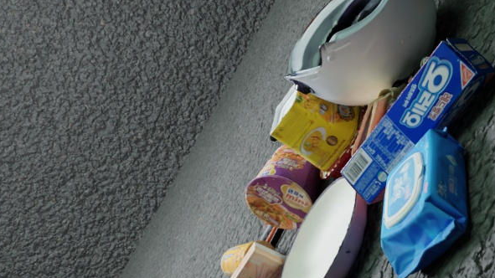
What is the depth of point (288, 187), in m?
1.151
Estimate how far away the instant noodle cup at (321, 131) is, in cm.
114.9
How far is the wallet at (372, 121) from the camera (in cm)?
97.0
